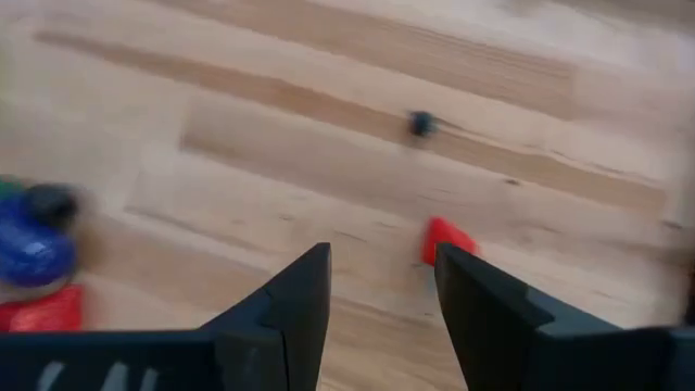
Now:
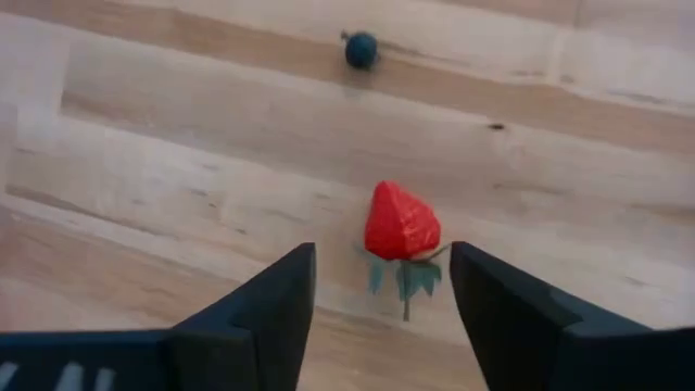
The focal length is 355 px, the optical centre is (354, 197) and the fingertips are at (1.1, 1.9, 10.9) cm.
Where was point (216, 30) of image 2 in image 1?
[312, 98]
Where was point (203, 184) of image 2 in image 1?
[290, 210]
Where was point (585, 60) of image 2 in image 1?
[570, 140]
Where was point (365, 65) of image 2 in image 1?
[422, 133]
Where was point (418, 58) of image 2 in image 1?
[459, 131]
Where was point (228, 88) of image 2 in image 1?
[317, 141]
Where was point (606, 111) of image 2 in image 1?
[584, 176]
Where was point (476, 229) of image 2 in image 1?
[495, 253]
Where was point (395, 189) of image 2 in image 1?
[443, 222]
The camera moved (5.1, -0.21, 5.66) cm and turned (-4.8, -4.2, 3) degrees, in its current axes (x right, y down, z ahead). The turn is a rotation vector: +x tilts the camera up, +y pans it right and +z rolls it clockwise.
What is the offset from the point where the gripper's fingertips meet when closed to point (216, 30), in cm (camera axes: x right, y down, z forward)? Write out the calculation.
Match in image 1: (312, 98)
Lens distortion: small
With the camera's turn undone = (312, 98) rotated by (4.8, 4.2, -3) degrees = (331, 68)
Disparity in x = 331 − 216 = 115 px
Pixels from centre = 331 − 354 = -23 px
Depth = (focal length × move right − pixels from centre × move ahead) / disparity = (355 × 5.1 − (-23) × 5.66) / 115 = (1810.5 − (-130.18)) / 115 = 1940.68 / 115 = 16.9 cm
Right of the camera = (x − centre x) × depth / focal length = (216 − 354) × 16.9 / 355 = -6.6 cm
Down from the camera = (y − centre y) × depth / focal length = (30 − 197) × 16.9 / 355 = -8.0 cm
From the fingertips = (right, down, depth) − fingertips = (-6.6, -8.0, 16.9) − (1.1, 1.9, 10.9) = (-7.7, -9.9, 6.0) cm
Is that point where the fingertips would close? no
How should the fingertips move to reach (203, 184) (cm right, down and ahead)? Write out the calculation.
Match in image 1: (290, 210)
Lens distortion: small
With the camera's turn undone = (290, 210) rotated by (4.8, 4.2, -3) degrees = (317, 183)
Disparity in x = 317 − 203 = 114 px
Pixels from centre = 317 − 354 = -37 px
Depth = (focal length × move right − pixels from centre × move ahead) / disparity = (355 × 5.1 − (-37) × 5.66) / 114 = (1810.5 − (-209.42)) / 114 = 2019.92 / 114 = 17.7 cm
Right of the camera = (x − centre x) × depth / focal length = (203 − 354) × 17.7 / 355 = -7.5 cm
Down from the camera = (y − centre y) × depth / focal length = (184 − 197) × 17.7 / 355 = -0.6 cm
From the fingertips = (right, down, depth) − fingertips = (-7.5, -0.6, 17.7) − (1.1, 1.9, 10.9) = (-8.6, -2.5, 6.8) cm
Is that point where the fingertips would close? no
